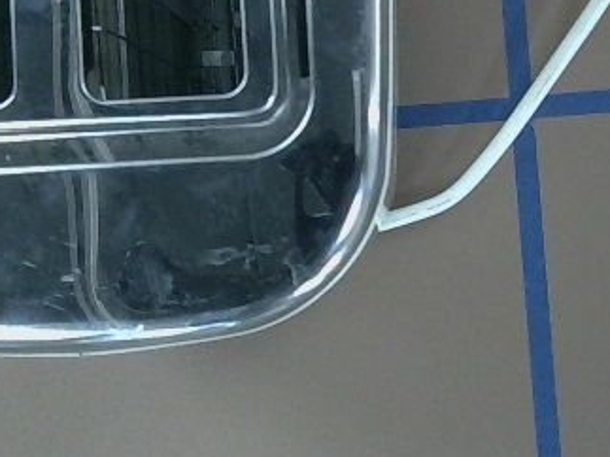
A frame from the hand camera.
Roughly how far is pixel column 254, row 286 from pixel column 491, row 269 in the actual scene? 7.7 in.
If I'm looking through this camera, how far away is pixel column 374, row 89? 7.7 in.
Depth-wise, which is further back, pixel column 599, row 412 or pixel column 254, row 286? Pixel column 599, row 412.
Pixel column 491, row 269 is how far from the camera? 14.5 in.
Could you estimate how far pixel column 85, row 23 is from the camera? 8.0 in.
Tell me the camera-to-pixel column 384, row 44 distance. 7.7 in.
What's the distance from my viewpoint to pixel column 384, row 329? 14.8 in.
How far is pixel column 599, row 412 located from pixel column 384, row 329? 3.9 in.
